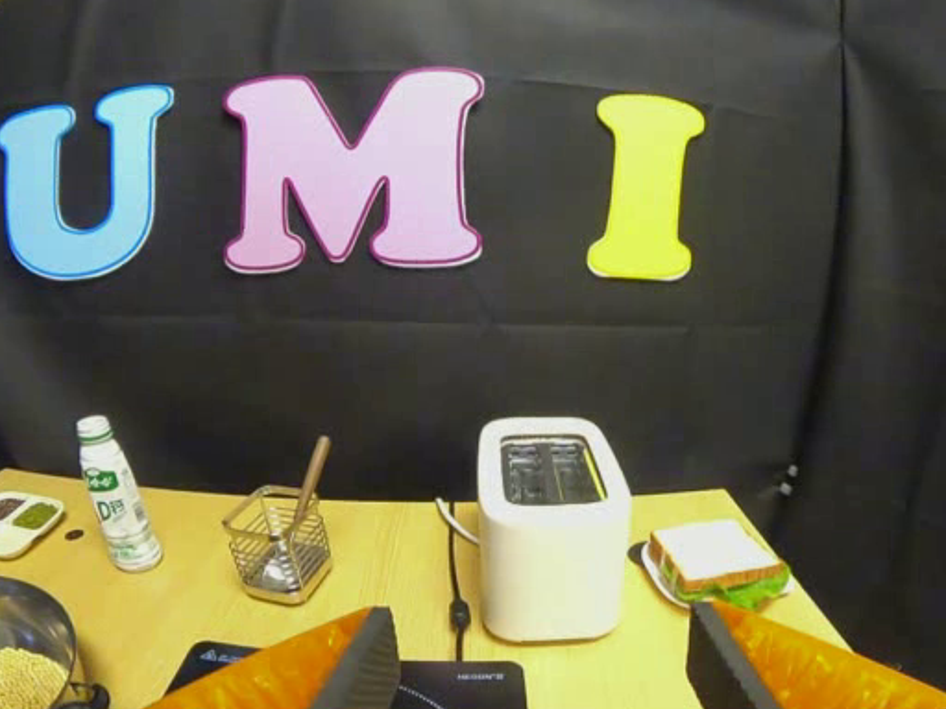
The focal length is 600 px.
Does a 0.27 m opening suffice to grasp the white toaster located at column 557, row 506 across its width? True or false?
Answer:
true
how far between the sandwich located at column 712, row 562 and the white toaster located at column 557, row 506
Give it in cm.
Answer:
19.8 cm
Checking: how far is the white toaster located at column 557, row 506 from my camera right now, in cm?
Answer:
46.8 cm
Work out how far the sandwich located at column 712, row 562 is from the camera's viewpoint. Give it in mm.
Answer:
542 mm
